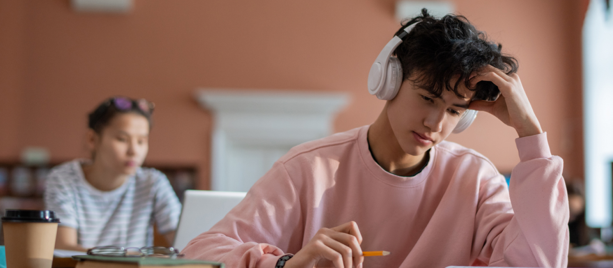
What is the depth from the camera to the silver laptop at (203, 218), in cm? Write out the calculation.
Edges: (177, 249), (246, 192)
Real size across the line of sight ≈ 23.7 cm
Size in pixels = √((246 - 177)² + (249 - 192)²) = 89 px
Focal length ≈ 490 px
Depth = focal length · real size / size in pixels = 490 · 23.7 / 89 = 130.5 cm
